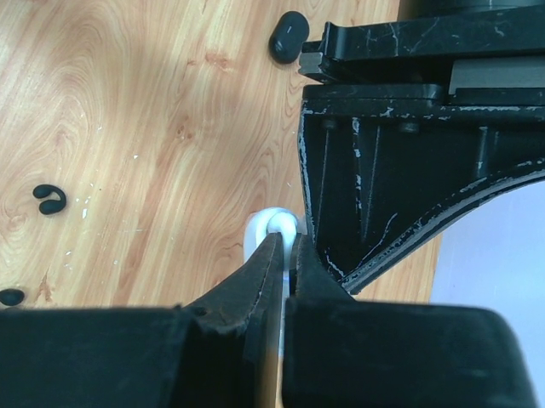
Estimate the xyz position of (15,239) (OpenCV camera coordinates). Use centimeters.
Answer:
(-21.9, 3.0, 32.6)

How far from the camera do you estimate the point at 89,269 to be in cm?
35.1

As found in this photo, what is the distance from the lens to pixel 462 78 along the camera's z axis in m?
0.099

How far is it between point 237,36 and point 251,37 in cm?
1.8

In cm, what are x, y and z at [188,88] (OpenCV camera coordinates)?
(-8.8, -12.2, 39.3)

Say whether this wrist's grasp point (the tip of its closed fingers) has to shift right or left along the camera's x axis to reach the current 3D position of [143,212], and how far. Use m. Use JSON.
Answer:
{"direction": "left", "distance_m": 0.132}

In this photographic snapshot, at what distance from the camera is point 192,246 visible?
39.5 cm

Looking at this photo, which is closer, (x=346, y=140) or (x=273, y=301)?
(x=273, y=301)

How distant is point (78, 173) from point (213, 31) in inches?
8.14

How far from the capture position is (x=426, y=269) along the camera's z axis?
0.555 meters

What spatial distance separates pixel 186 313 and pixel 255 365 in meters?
0.032

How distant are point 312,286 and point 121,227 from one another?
31.5 centimetres

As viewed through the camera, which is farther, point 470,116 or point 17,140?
point 17,140

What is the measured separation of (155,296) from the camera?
14.86 inches

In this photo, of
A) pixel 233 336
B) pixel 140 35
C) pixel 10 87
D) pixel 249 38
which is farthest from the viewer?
pixel 249 38

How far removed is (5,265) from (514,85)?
38.0cm

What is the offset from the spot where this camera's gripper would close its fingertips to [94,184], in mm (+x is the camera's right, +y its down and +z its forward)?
(-170, -36, 204)

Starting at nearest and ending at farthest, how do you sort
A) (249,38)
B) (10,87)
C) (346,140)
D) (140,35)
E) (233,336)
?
(233,336) → (346,140) → (10,87) → (140,35) → (249,38)

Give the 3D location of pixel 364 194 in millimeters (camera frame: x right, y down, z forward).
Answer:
(33, -4, 129)

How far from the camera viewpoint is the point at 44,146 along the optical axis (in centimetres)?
33.5

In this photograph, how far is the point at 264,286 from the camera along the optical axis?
0.091m

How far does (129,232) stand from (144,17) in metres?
0.216

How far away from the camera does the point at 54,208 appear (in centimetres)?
33.0

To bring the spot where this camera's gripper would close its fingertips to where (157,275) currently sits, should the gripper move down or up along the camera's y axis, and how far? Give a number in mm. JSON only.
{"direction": "down", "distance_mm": 56}

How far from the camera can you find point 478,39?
0.292ft

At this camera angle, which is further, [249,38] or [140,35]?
[249,38]

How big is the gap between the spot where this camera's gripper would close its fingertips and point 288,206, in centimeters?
29.8
